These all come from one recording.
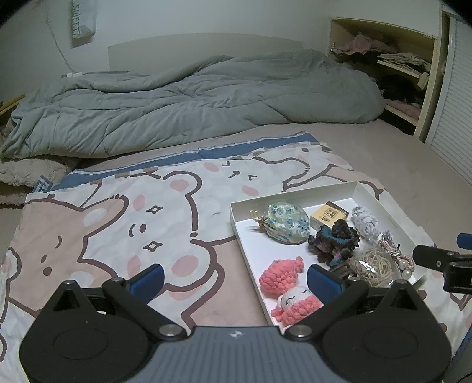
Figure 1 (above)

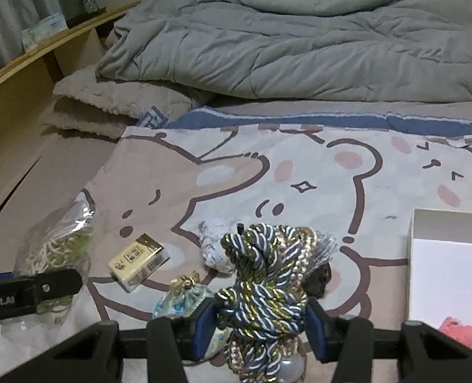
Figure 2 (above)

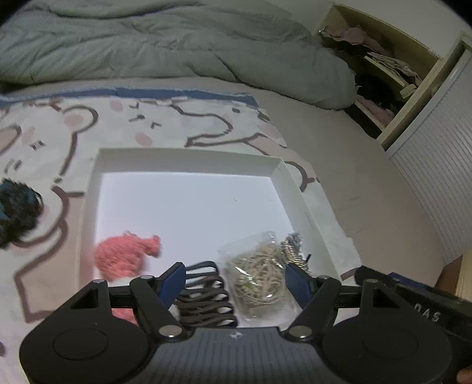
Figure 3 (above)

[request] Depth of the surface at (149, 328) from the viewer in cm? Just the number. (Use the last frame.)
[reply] 6.2
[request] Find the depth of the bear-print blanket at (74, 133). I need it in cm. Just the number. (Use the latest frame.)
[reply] 30.9
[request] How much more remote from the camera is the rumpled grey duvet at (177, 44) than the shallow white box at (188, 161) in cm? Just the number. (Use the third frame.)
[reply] 19.3
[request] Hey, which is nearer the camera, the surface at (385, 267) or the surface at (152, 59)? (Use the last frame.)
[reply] surface at (385, 267)
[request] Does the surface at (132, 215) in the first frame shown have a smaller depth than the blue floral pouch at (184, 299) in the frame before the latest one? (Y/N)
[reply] N
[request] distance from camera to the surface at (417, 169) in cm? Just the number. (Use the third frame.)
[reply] 74.2
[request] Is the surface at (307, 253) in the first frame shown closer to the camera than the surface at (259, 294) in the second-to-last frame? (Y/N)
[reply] N
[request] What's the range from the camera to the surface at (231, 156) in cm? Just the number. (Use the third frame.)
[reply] 35.9
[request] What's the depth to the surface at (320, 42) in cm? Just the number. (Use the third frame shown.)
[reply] 103.5
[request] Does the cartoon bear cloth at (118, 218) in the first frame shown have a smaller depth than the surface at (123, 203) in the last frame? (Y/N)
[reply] N
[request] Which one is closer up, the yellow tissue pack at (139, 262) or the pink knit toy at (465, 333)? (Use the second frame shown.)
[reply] pink knit toy
